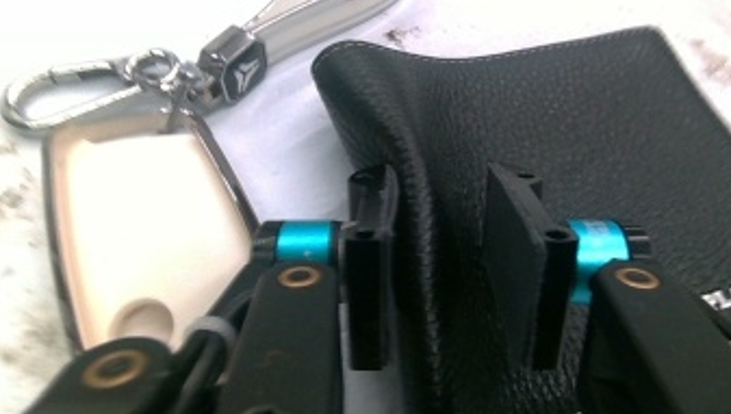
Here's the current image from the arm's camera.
Guess how far the wallet near (610, 157) is from the lens. Give it in inches.
Answer: 4.3 inches.
Is the cream key fob near (135, 222) less than 1.7 inches away from where the picture was taken?
Answer: No.
is point (317, 189) closer than 3 inches to the camera
Answer: No.
distance from camera to point (98, 278)? Give it in inches.
Answer: 4.0 inches.
How do point (543, 70) and point (549, 22) compare, which is closer to the camera?
Answer: Point (543, 70).
